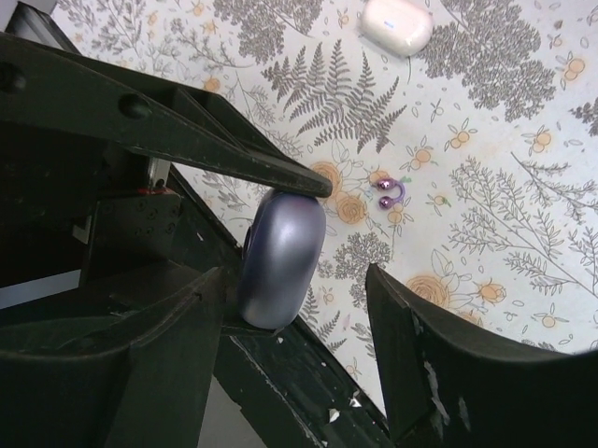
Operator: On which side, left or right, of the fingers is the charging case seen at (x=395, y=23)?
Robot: right
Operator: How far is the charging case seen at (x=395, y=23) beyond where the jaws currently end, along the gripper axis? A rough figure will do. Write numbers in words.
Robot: twenty-six centimetres
